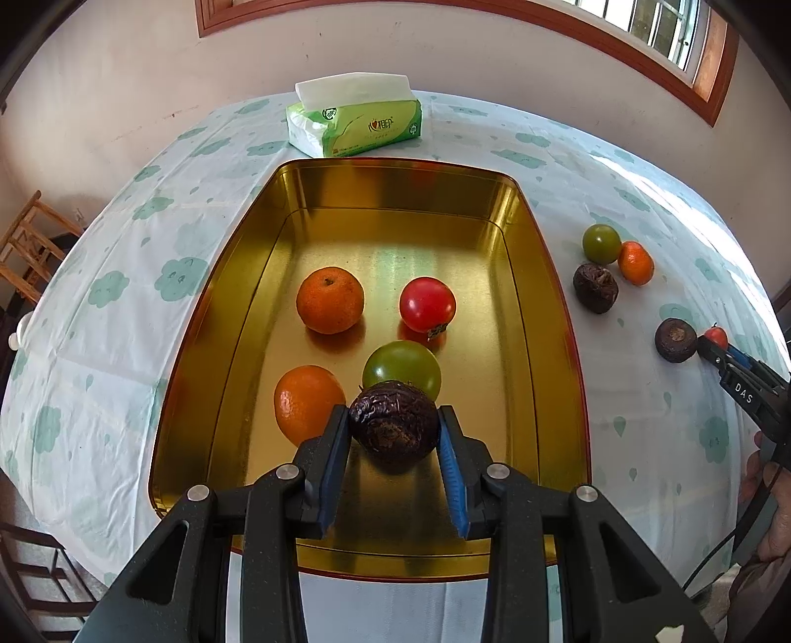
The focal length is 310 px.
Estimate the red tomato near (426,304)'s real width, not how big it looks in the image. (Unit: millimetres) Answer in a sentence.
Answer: The physical width of the red tomato near (426,304) comes out to 30mm.
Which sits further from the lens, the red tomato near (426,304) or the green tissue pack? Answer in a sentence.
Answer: Of the green tissue pack and the red tomato near (426,304), the camera is farther from the green tissue pack.
